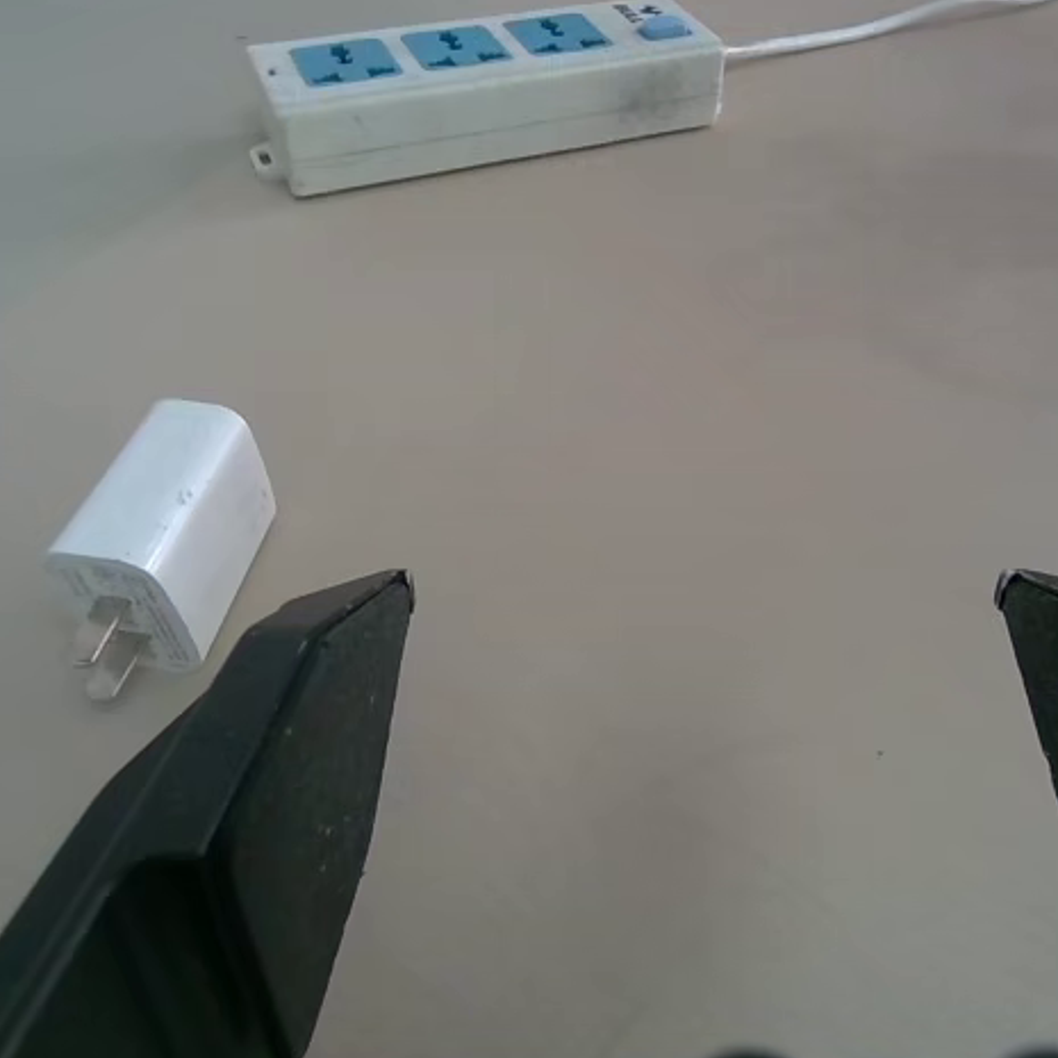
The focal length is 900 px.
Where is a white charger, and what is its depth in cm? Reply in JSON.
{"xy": [151, 560], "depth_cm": 16.0}
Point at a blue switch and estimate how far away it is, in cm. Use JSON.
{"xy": [660, 26], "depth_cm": 33.2}
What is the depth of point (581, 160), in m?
0.332
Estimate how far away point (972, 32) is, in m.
0.431
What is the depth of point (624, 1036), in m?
0.138
